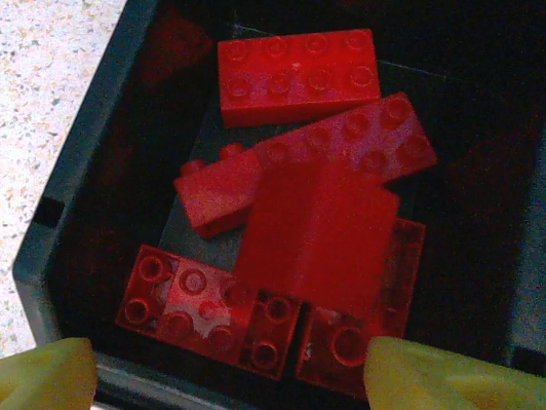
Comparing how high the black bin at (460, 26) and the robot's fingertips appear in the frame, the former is higher.
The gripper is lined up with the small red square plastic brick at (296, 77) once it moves 1.1 in right and 1.9 in up.
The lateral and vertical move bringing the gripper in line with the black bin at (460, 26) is 3.4 in right and 2.7 in up.
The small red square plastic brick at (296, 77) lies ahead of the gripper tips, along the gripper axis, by 3.9 in.
